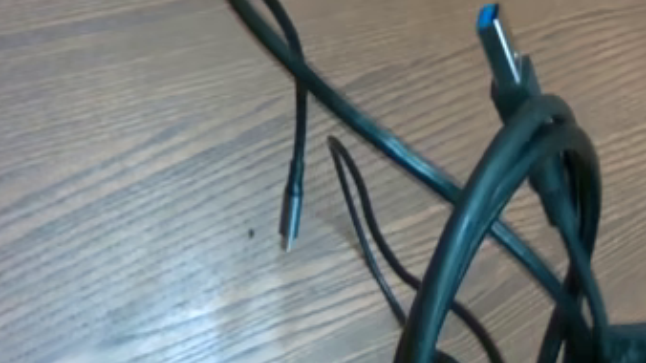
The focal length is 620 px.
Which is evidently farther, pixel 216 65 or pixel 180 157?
pixel 216 65

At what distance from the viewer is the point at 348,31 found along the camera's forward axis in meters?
0.506

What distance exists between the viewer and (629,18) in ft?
1.975

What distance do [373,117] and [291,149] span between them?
72mm

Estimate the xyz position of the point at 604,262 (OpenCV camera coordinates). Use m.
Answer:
(0.231, 0.067, 0.483)

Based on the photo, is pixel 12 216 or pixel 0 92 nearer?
pixel 12 216

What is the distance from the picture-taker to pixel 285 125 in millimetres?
460

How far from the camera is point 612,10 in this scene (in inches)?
23.57

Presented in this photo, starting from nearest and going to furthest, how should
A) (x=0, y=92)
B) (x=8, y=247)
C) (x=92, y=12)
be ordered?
(x=8, y=247), (x=0, y=92), (x=92, y=12)

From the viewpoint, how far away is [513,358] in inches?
17.02

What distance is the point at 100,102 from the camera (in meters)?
0.434

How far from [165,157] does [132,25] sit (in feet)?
0.339

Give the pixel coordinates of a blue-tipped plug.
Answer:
(501, 44)

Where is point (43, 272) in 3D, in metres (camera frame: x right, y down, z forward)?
(-0.161, 0.053, 0.385)

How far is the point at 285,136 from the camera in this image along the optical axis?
0.457 meters

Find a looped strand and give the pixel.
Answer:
[469,214]

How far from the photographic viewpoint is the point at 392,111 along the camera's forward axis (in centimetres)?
48.7

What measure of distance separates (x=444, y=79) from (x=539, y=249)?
160 millimetres

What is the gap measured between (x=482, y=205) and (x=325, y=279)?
0.335 m
